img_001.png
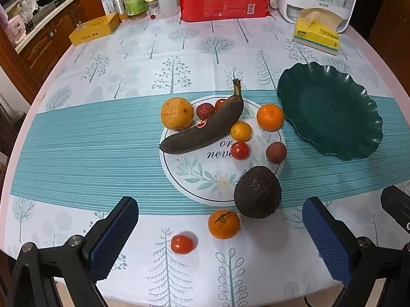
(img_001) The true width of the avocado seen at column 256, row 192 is 0.06 m.
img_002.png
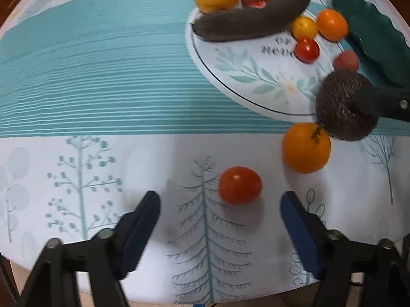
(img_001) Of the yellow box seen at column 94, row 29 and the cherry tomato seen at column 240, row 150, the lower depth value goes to the cherry tomato.
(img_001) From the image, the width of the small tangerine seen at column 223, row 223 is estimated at 0.04 m.
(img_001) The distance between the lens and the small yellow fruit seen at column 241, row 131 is 0.29 m.
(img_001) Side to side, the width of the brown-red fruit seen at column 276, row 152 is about 0.03 m.
